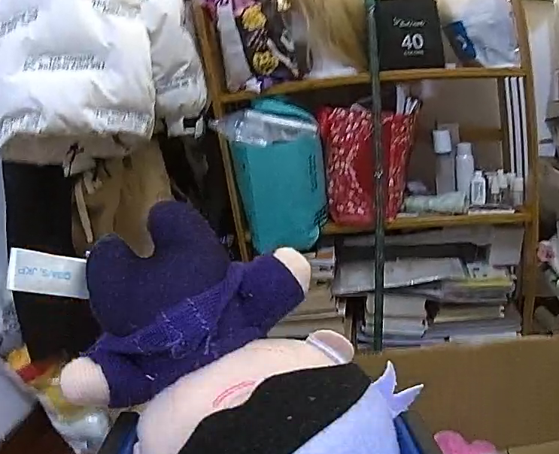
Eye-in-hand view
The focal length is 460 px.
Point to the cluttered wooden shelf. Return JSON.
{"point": [373, 149]}

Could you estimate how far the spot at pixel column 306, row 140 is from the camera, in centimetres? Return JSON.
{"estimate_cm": 94.3}

